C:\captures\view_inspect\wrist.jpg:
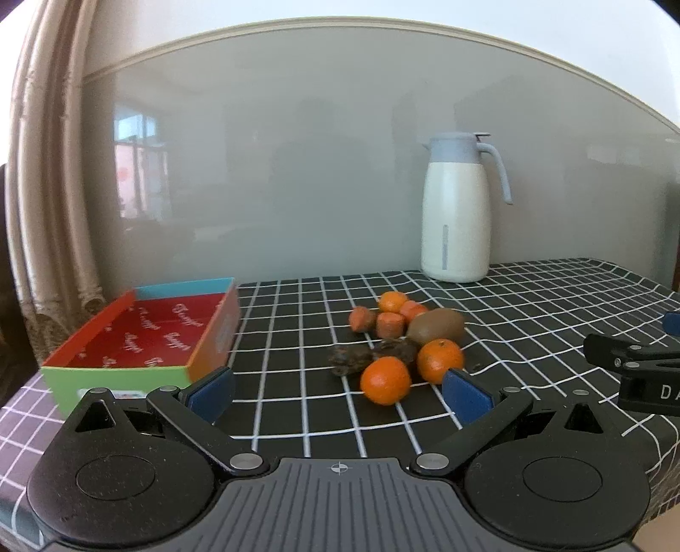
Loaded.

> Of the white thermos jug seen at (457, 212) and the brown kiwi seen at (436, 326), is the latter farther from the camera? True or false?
False.
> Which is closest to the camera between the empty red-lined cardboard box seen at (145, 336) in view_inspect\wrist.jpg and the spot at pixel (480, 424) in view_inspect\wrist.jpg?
The spot at pixel (480, 424) in view_inspect\wrist.jpg.
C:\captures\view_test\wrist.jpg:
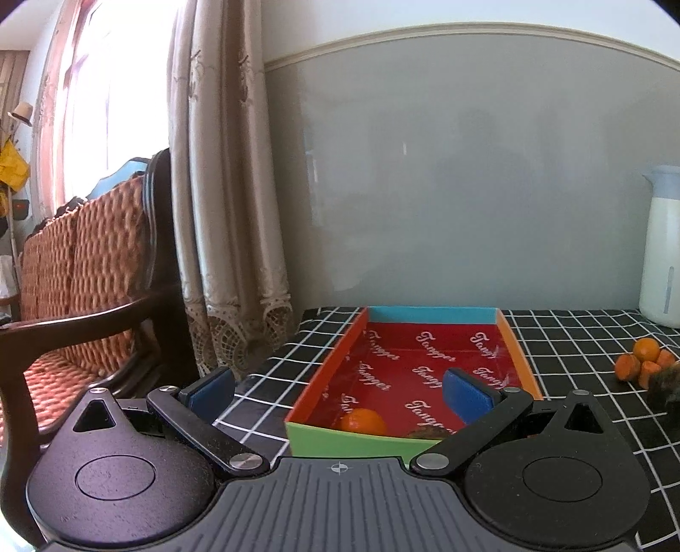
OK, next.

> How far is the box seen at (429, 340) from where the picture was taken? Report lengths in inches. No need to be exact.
15 in.
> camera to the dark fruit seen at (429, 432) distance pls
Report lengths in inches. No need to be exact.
8 in.
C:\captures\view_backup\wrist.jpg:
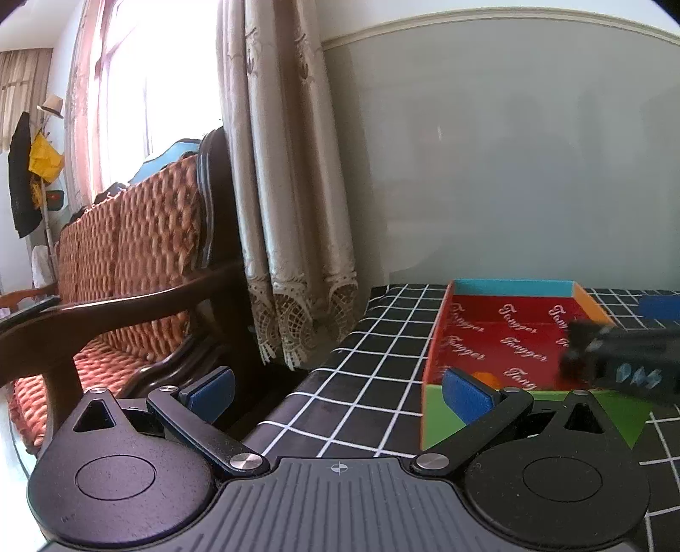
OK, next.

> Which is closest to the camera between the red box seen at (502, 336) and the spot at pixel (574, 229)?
The red box seen at (502, 336).
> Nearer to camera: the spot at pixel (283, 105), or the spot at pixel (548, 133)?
The spot at pixel (548, 133).
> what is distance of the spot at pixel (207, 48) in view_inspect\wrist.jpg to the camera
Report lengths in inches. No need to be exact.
18 in.
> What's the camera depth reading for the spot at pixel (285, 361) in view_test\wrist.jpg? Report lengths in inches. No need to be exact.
15 in.
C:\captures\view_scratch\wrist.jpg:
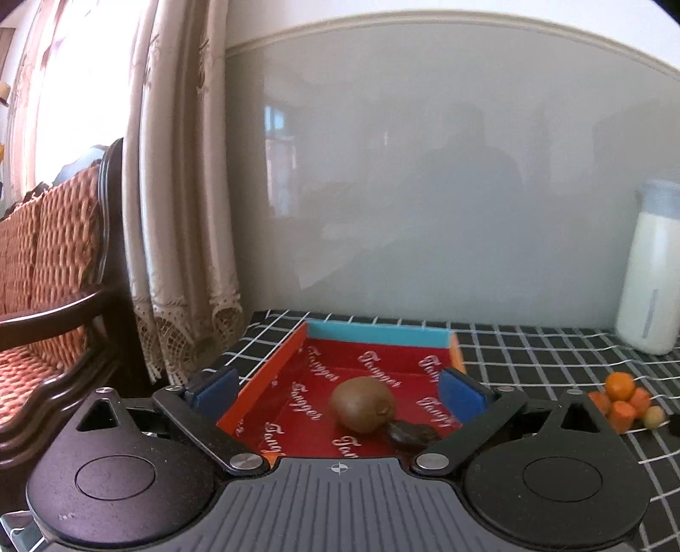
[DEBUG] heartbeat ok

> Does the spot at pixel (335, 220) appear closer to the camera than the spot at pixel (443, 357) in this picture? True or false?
False.
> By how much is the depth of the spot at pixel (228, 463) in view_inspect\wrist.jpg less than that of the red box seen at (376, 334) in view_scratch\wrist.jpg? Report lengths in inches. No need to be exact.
11 in.
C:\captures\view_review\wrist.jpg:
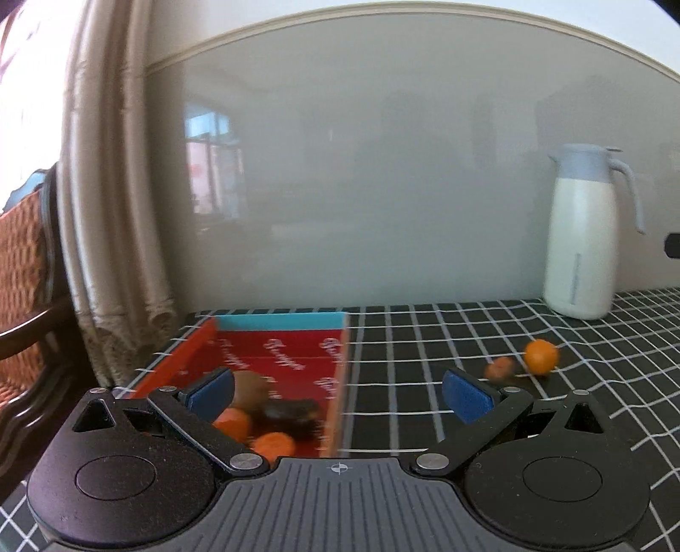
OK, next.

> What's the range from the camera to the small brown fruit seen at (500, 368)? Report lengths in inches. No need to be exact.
10 in.
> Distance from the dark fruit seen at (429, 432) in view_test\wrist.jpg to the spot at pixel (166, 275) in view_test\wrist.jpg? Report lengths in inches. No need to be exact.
24 in.
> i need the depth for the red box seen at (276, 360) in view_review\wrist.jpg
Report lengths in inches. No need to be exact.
14 in.
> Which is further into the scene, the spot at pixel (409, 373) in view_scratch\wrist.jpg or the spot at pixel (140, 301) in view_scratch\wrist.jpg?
The spot at pixel (140, 301) in view_scratch\wrist.jpg.
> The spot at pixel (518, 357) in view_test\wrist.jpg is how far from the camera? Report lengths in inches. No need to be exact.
9 in.
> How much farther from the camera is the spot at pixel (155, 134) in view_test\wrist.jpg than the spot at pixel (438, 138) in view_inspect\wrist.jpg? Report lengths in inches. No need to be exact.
13 in.
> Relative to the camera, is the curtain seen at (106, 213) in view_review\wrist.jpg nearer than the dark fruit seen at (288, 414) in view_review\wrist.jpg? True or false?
False.
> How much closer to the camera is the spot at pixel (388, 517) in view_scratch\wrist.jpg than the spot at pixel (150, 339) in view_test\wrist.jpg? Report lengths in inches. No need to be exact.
21 in.
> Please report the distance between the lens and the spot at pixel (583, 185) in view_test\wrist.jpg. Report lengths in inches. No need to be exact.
16 in.
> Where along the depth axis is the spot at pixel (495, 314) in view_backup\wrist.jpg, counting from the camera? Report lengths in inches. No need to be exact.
14 in.
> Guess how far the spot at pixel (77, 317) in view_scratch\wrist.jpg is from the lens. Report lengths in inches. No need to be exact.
16 in.
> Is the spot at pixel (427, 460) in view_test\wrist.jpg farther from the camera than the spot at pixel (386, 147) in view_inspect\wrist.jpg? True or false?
False.
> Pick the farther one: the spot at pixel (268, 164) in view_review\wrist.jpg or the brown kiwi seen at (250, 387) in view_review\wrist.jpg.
The spot at pixel (268, 164) in view_review\wrist.jpg.
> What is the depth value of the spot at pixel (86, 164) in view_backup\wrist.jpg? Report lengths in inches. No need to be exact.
45 in.
